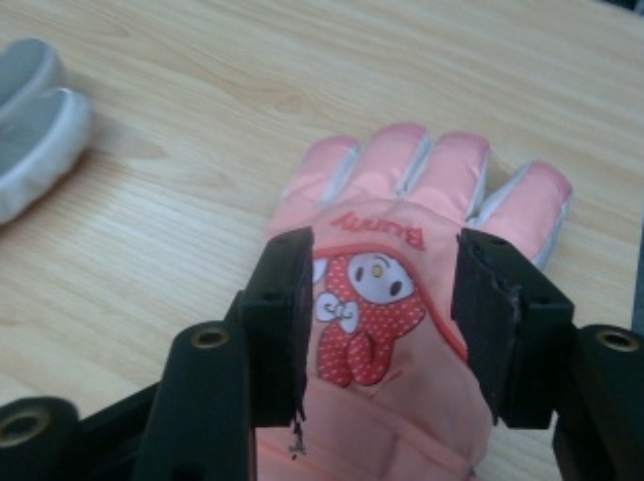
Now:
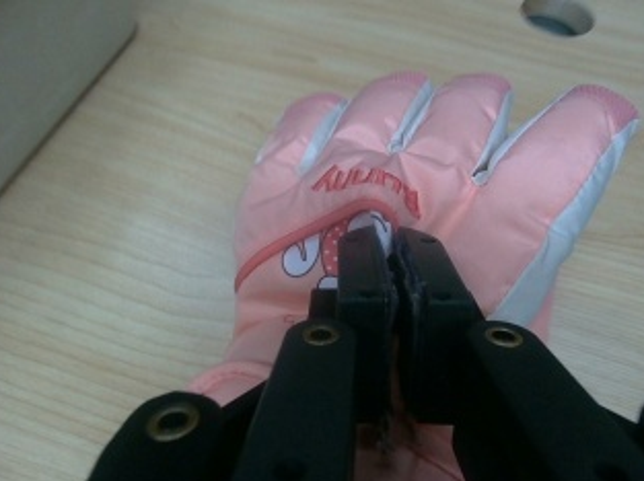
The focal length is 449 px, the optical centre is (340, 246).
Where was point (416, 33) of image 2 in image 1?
out of view
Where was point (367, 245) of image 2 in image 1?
moved
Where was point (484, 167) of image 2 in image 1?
moved
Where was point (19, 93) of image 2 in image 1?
out of view
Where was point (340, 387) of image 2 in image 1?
on the gripper
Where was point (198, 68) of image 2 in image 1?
out of view
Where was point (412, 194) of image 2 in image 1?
moved
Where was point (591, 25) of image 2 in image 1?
out of view
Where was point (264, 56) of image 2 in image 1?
out of view
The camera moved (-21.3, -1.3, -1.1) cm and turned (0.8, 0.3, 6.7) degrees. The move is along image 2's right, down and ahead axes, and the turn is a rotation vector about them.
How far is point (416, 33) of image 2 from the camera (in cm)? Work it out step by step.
In image 1: out of view, so can't triangulate
Estimated depth ≈ 29.0 cm
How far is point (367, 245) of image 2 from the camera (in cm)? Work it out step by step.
In image 1: it moved, so can't triangulate
Estimated depth ≈ 10.2 cm
